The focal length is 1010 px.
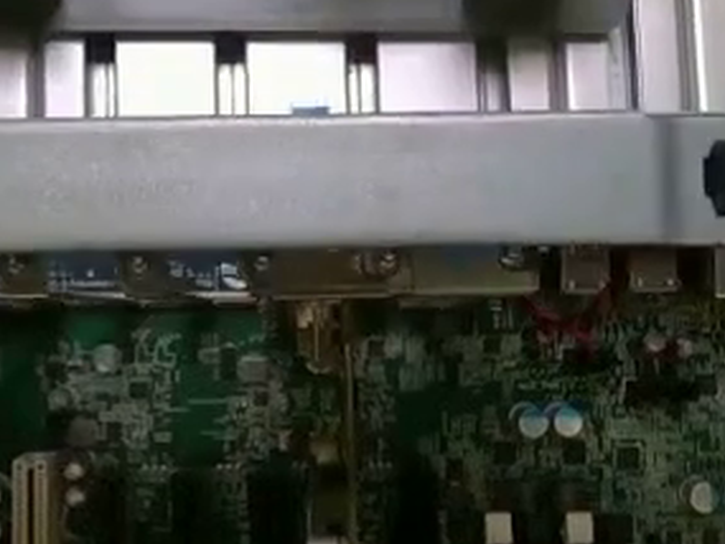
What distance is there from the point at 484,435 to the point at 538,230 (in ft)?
0.520

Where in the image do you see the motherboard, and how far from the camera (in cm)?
[609, 469], 27.8 cm

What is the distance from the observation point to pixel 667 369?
28.0 cm

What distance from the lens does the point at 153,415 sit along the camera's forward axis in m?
0.270

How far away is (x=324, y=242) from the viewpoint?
0.408 feet

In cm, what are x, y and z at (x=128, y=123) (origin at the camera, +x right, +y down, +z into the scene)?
(-2.9, -1.9, 12.3)

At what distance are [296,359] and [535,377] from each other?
0.214ft

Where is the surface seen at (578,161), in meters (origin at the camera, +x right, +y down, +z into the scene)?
(0.027, -0.014, 0.127)

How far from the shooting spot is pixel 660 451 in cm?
27.9

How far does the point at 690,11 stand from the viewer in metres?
0.313

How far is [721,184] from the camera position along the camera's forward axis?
0.424 feet

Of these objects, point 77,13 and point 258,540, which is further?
point 77,13

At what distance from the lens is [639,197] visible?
5.03 inches

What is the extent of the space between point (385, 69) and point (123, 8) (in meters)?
0.080

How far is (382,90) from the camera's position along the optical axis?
30.1cm

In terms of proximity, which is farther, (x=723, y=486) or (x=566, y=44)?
(x=566, y=44)
